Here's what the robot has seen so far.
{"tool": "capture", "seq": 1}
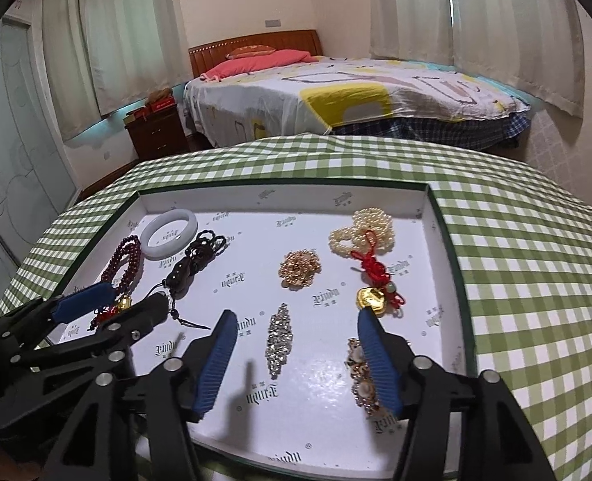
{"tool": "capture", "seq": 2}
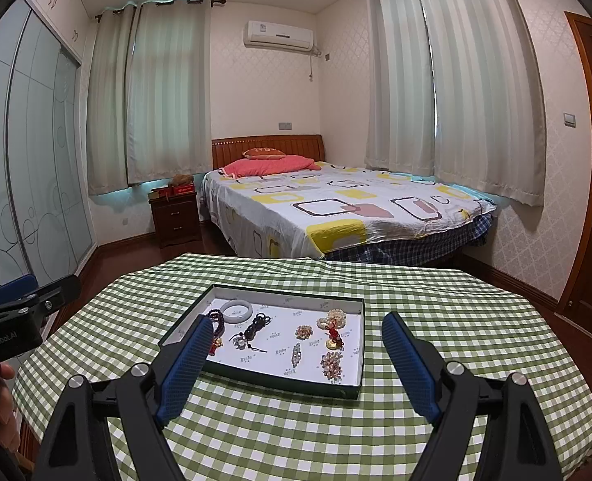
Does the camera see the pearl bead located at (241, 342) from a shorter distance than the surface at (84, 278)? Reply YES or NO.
YES.
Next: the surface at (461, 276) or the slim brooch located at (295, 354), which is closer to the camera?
Looks like the slim brooch located at (295, 354).
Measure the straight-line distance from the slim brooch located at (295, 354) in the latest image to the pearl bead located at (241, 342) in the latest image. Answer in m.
It comes to 0.098 m.
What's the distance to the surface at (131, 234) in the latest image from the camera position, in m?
Roughly 2.263 m from the viewpoint.
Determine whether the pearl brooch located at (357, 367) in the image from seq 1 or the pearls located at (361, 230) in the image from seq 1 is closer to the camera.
It looks like the pearl brooch is nearer.
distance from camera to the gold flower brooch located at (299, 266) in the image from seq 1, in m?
Approximately 0.181 m.
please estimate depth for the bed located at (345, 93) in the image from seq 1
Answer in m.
About 0.438 m.
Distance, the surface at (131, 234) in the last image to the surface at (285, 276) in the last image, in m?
Straight line: 2.395 m.
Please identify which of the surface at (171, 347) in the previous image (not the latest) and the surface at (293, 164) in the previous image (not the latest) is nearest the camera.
The surface at (171, 347) in the previous image (not the latest) is nearer.
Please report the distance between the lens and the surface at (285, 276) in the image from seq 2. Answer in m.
It's 0.608 m away.
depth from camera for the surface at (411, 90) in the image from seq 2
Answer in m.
Estimated at 1.591 m.
